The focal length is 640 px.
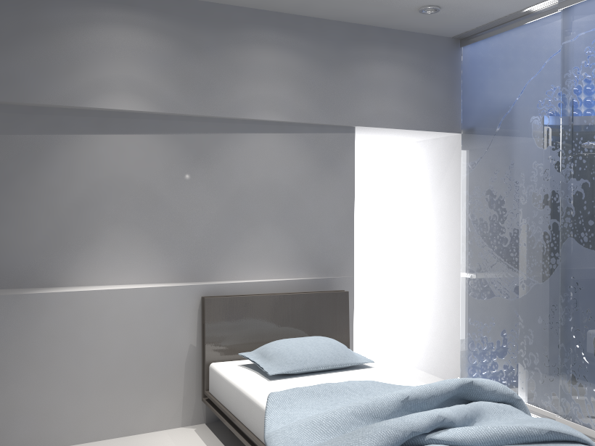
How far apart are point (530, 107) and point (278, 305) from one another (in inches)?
85.8

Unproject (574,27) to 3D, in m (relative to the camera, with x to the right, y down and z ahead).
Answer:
(1.73, -1.22, 4.03)

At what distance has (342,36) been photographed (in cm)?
463

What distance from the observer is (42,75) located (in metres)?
3.76

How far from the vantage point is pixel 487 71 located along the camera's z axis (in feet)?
15.8

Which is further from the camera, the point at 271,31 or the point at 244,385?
the point at 271,31

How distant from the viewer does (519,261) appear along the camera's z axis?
4.51 meters

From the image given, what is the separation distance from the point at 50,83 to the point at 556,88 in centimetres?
318

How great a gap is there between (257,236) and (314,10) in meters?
1.60

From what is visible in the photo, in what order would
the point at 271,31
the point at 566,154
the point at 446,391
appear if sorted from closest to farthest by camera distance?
the point at 446,391
the point at 566,154
the point at 271,31

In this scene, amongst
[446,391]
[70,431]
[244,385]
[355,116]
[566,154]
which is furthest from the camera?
[355,116]

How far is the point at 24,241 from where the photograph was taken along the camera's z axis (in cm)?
383

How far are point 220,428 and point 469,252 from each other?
2300 mm

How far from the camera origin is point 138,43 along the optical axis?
4.00m

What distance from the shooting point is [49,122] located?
12.7ft

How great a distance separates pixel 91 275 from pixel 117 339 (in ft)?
1.45

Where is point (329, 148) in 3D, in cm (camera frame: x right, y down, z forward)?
(23, -54, 465)

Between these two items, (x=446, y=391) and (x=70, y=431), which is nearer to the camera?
(x=446, y=391)

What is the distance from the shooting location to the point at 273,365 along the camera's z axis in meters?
3.71

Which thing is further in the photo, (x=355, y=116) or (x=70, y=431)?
(x=355, y=116)

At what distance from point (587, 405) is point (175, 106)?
315 centimetres

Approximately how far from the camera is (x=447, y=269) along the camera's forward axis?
5.29 metres

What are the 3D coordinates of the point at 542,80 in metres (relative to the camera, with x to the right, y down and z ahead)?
(1.63, -0.95, 4.31)
